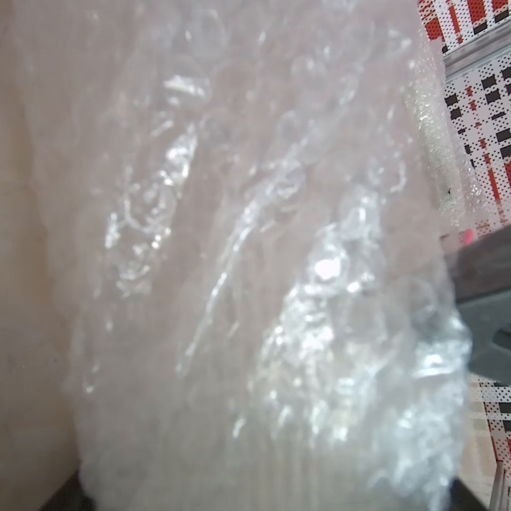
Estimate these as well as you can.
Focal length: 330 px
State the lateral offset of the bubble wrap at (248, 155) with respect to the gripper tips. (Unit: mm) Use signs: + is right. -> -2
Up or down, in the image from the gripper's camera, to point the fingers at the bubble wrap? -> up
